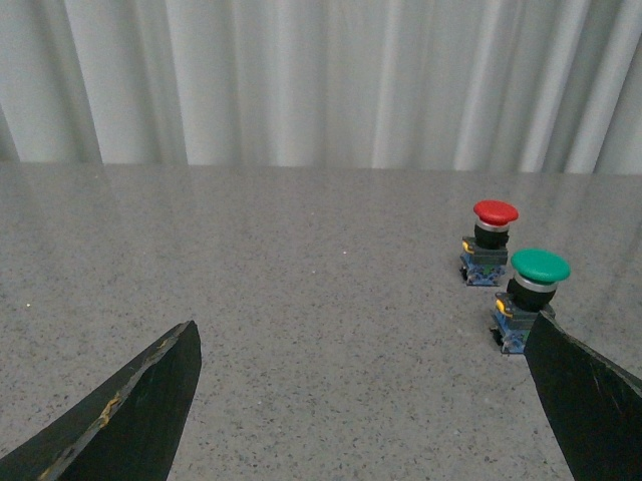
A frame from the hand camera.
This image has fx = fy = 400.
### How far apart, point to point, are the green-capped button at (x=541, y=267) and point (x=418, y=206)? Answer in centimeters.
27.7

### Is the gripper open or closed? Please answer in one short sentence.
The gripper is open.

### Looking at this photo, is the green-capped button at (x=541, y=267) or point (x=57, y=78) farther from where the picture was taken?
point (x=57, y=78)

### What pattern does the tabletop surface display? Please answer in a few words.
Fine grey speckles

### How much deeper does point (x=125, y=141) sit in the image than point (x=317, y=445)? Answer in centimeters.
44.0

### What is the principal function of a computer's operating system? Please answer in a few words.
Managing hardware and software resources

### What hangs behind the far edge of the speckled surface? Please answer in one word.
Curtain

